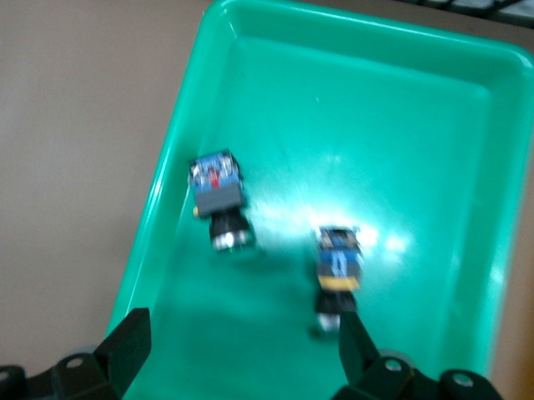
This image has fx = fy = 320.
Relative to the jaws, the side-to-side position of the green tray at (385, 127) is 10.3 cm right.
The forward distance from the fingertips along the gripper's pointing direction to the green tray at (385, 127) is 10.0 cm.
